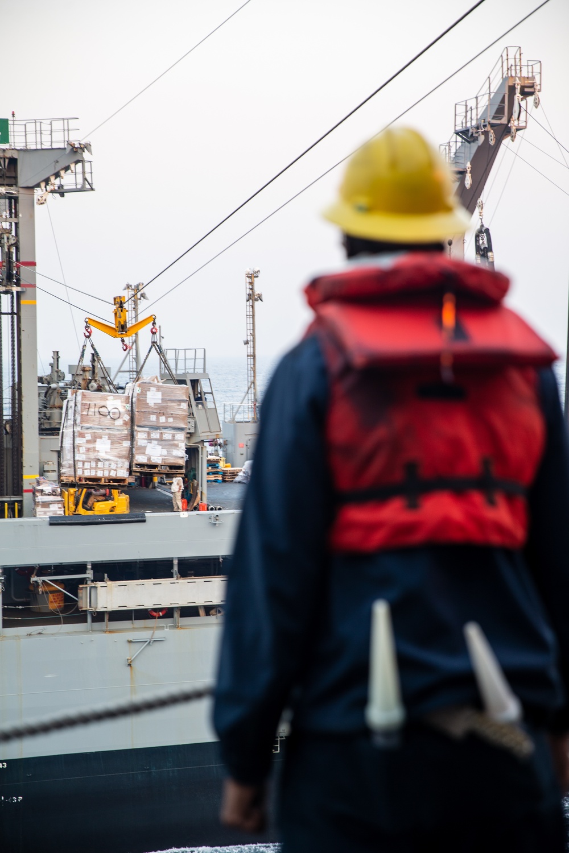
Q: Between the white cone at (384, 675) and the yellow hard hat at (398, 193), how far is it, in feet? Just the number.
A: 3.0
Q: Before I do anything, I need to know how wide the red life vest is. (in feet) Just the number.
A: 1.8
Q: Is the white cone at (384, 675) small enough across to fit a 0.09 feet opening?
A: No.
Q: Would you mind estimating how wide the yellow hard hat is, in feet? Just the number.
A: 0.8
